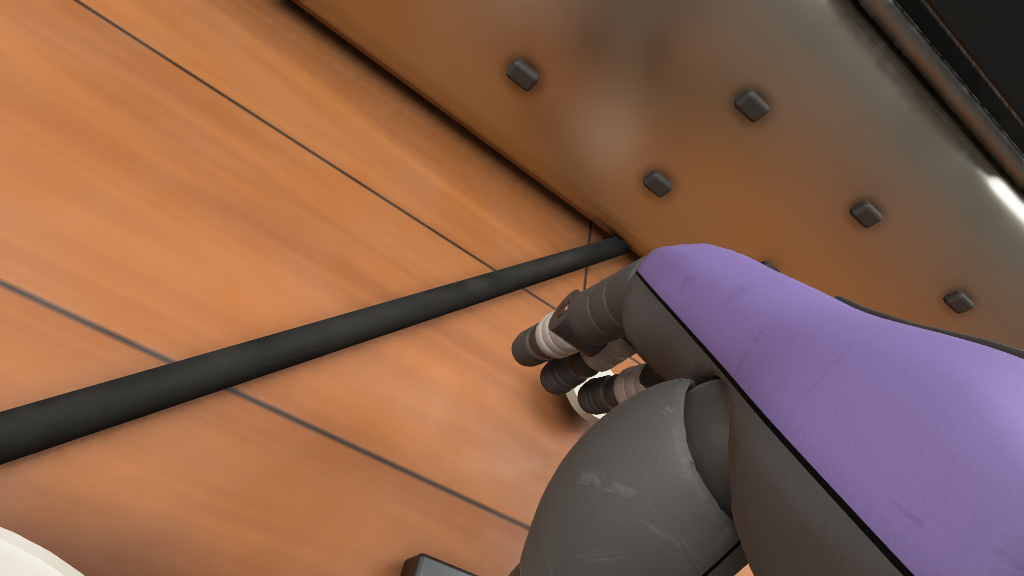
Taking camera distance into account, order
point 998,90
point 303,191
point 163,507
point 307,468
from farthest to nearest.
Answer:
1. point 998,90
2. point 303,191
3. point 307,468
4. point 163,507

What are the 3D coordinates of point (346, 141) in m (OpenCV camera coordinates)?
(-0.090, -0.080, 0.294)

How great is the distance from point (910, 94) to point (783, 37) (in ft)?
0.28

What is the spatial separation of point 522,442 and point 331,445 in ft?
0.30

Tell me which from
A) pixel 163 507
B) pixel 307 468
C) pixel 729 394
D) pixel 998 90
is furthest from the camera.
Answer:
pixel 998 90

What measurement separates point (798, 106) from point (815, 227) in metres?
0.09

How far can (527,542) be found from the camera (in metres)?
0.09

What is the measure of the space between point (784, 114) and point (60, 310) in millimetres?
345

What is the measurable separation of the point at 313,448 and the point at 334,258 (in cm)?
8.9

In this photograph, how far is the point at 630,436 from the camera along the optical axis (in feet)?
0.27

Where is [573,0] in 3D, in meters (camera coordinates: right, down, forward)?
(0.032, -0.151, 0.283)

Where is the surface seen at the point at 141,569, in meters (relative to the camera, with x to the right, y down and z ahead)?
(-0.106, 0.080, 0.154)

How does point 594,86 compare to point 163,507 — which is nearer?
point 163,507

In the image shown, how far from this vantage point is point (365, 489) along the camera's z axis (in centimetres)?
20.3

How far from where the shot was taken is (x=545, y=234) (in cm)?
36.2

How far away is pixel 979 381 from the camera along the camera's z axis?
55 mm

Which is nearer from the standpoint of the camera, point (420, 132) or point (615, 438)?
point (615, 438)

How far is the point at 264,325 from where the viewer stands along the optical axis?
213 millimetres

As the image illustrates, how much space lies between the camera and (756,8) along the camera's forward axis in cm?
27.1

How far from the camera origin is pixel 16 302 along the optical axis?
6.64 inches

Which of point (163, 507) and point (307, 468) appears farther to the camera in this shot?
point (307, 468)

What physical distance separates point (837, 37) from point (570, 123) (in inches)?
5.71

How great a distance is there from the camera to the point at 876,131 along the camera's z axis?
0.999 feet
